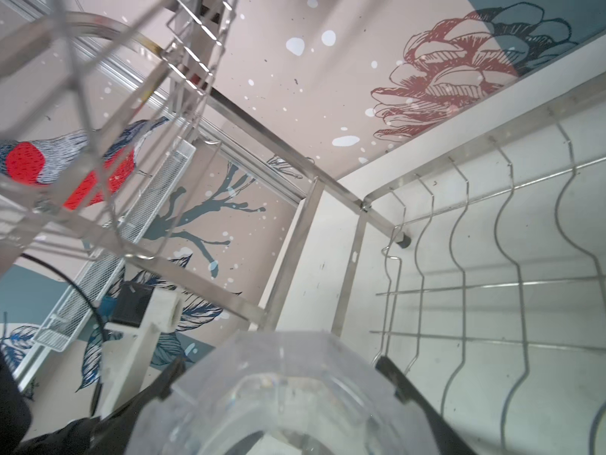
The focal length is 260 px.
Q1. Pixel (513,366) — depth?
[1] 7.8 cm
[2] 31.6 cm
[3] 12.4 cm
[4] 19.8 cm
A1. 4

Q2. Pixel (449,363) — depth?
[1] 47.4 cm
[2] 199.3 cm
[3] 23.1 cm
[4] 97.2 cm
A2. 3

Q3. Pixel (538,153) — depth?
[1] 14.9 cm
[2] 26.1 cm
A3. 2

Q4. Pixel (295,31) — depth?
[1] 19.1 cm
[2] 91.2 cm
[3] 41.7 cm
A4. 3

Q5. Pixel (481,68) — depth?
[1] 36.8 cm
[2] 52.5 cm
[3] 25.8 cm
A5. 1

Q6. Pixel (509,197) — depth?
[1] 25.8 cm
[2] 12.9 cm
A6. 1

